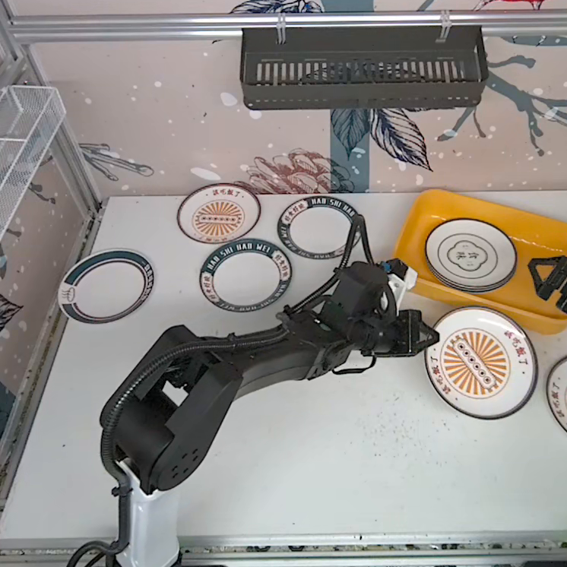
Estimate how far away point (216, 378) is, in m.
0.506
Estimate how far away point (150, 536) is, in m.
0.572
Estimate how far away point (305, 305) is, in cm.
75.2
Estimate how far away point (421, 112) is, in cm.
111.5
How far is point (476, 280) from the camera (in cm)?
105.3
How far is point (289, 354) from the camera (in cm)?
62.2
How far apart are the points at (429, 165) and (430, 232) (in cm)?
17.8
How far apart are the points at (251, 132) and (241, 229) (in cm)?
20.2
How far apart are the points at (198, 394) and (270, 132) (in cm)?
74.0
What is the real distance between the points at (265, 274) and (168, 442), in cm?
60.9
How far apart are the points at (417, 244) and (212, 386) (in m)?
0.694
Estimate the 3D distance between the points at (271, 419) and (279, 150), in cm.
56.0
